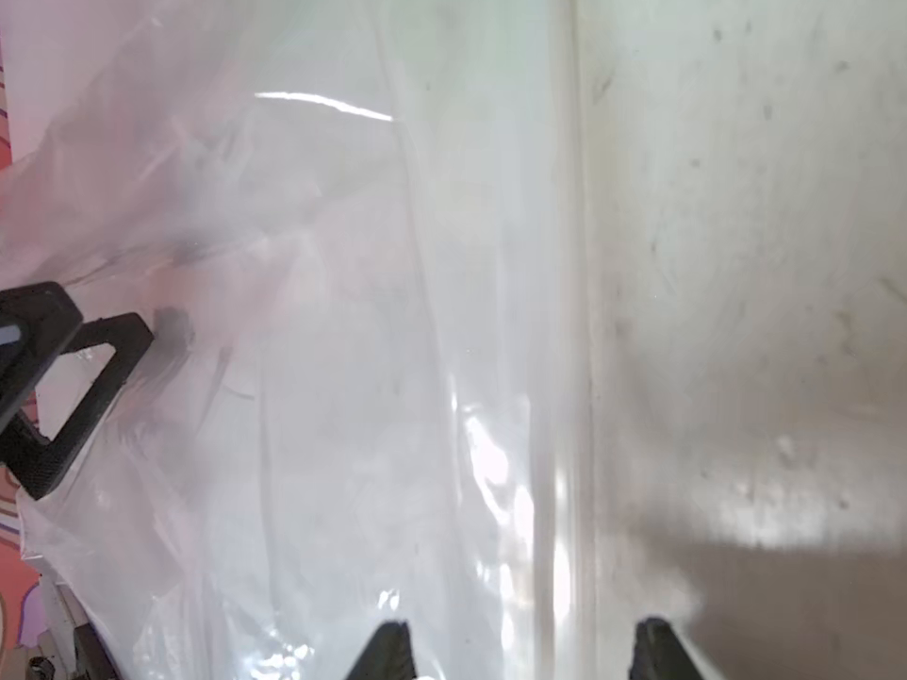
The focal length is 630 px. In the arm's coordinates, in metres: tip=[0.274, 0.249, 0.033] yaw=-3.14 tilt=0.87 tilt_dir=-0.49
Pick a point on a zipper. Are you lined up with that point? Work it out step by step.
Zipper: at (566, 219)
Where the gripper would land if lowered vertically: (609, 588)
Error right in the image ≈ -0.008 m
Error up in the image ≈ 0.060 m
Image right, in the arm's axes = (cos(yaw), sin(yaw)) = (cos(-3.14), sin(-3.14)) = (-1.000, -0.002)
Image up, in the arm's axes = (-sin(yaw), cos(yaw)) = (0.002, -1.000)
Move = error right · image right + error up · image up = -0.008 · (-1.000, -0.002) + 0.060 · (0.002, -1.000) = (0.008, -0.060) m
New position = tip + move = (0.274, 0.249) + (0.008, -0.060) = (0.282, 0.189) m
Length of the move = √(0.008² + (-0.060)²) = 0.061 m
Lined up (within 0.02 m)? 0.061 ≥ 0.02, so no
